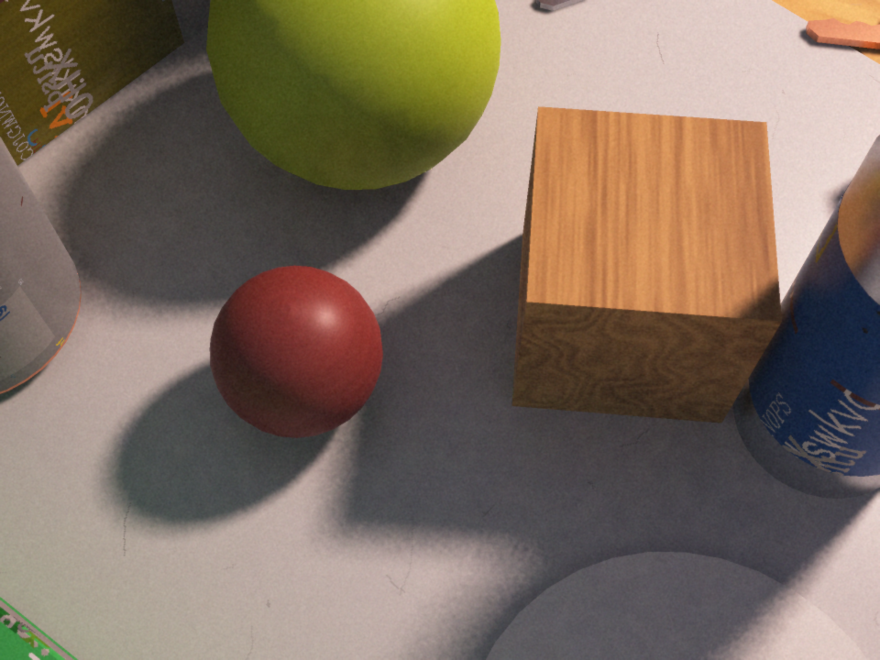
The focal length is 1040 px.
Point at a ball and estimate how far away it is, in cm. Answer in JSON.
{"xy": [296, 351], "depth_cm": 22.2}
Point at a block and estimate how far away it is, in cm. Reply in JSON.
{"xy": [644, 264], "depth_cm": 21.6}
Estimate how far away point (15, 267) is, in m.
0.23
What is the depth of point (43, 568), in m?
0.24
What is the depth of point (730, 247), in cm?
21.8
